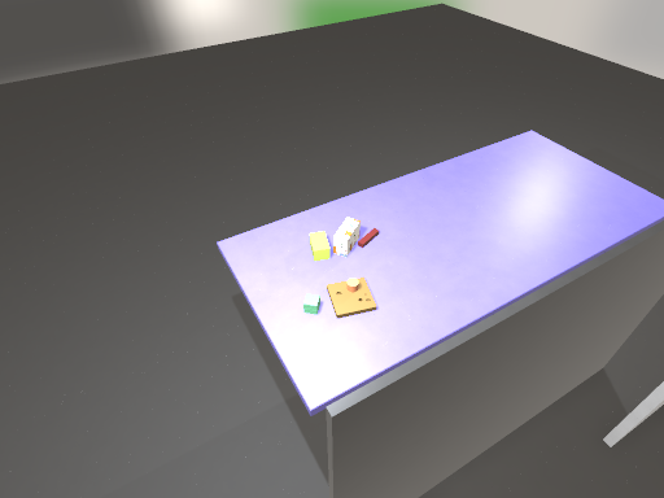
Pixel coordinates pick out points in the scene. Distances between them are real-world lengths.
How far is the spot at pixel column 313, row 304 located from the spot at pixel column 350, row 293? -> 11.1 centimetres
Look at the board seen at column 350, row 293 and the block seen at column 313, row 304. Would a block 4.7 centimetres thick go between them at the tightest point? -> No
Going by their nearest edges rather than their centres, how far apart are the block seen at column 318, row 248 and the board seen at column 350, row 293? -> 10.5 centimetres
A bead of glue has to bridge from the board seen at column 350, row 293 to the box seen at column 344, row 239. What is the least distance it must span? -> 9.7 centimetres
